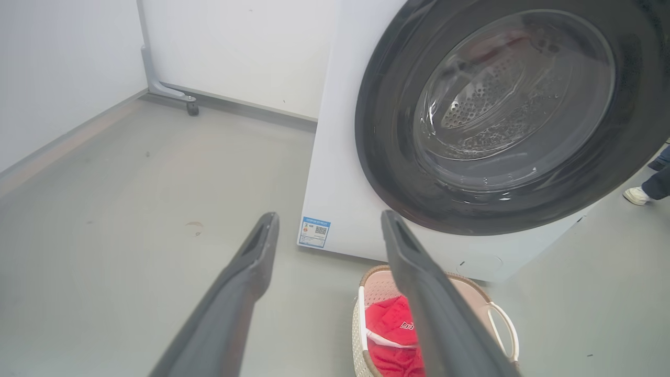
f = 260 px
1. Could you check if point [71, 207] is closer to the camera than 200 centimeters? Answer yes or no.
Yes.
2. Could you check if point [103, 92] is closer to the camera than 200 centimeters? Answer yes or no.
Yes.
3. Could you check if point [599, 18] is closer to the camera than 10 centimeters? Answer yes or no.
No.
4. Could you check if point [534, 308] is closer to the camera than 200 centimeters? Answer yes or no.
Yes.
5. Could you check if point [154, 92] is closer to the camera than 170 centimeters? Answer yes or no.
Yes.
